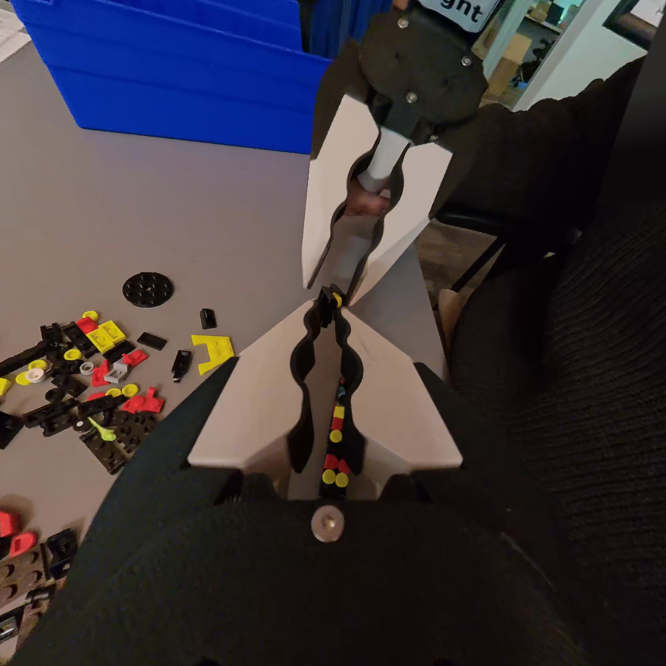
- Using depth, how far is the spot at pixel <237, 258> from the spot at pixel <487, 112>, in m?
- 0.272 meters.
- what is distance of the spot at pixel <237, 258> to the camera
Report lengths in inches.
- 9.9 inches.
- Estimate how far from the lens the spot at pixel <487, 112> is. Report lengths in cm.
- 26.4 centimeters.
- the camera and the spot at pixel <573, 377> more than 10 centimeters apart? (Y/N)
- Y.
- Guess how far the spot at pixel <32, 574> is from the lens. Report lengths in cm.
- 12.1 centimeters.
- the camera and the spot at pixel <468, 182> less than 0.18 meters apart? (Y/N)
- N.
